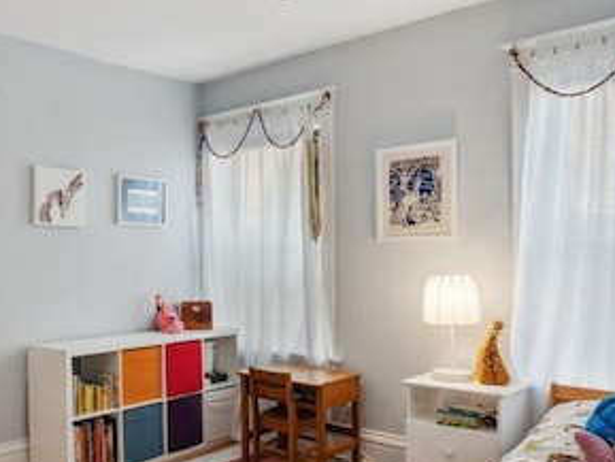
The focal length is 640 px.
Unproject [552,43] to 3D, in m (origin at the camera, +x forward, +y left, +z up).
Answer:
(3.53, -1.15, 0.91)

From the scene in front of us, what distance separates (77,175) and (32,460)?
1786 mm

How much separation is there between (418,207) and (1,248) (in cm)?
243

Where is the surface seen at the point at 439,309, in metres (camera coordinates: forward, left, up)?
(3.51, -0.65, -0.41)

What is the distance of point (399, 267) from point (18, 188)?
2.32m

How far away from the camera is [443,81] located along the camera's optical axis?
3856 millimetres

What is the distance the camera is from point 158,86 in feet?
15.0

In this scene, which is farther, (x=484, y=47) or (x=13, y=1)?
(x=484, y=47)

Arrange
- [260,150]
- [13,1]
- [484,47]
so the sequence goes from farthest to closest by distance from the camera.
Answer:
[260,150] → [484,47] → [13,1]

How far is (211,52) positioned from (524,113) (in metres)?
1.88

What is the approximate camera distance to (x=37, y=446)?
343 cm

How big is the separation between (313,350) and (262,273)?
64 centimetres

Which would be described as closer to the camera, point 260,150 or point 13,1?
point 13,1

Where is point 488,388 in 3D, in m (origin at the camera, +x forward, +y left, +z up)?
(3.32, -0.84, -0.77)

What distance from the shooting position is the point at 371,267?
4.06 meters

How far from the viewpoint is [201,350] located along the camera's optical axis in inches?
162

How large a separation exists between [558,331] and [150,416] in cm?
225

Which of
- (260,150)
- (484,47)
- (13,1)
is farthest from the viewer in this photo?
(260,150)

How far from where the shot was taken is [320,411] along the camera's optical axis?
3616mm

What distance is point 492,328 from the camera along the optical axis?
3495mm

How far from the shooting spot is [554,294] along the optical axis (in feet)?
11.5

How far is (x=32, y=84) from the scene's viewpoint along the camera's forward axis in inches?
145
